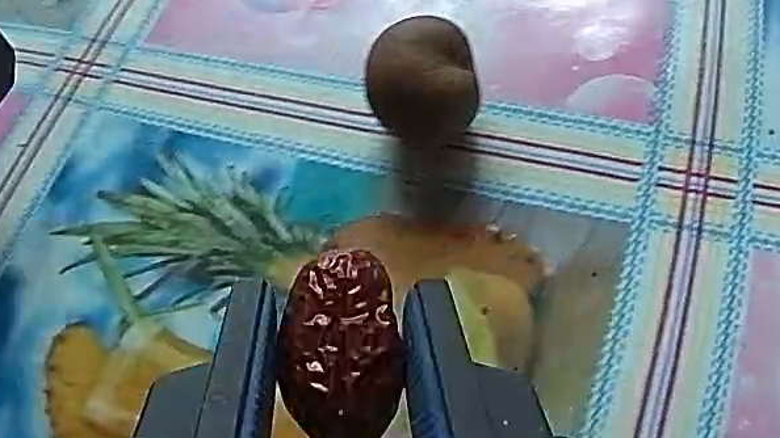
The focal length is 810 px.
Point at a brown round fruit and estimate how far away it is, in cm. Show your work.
Location: (423, 79)
Edge pixels: (407, 19), (435, 147)
Size in pixels = sqrt((435 - 407)**2 + (147 - 19)**2) = 131 px
Physical size ~ 2.6 cm
Distance = focal length * physical size / size in pixels = 810 * 2.6 / 131 = 16.1 cm
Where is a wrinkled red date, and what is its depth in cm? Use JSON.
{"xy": [343, 346], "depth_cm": 11.4}
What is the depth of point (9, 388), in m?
0.153
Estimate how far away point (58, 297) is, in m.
0.165
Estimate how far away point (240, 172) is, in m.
0.175
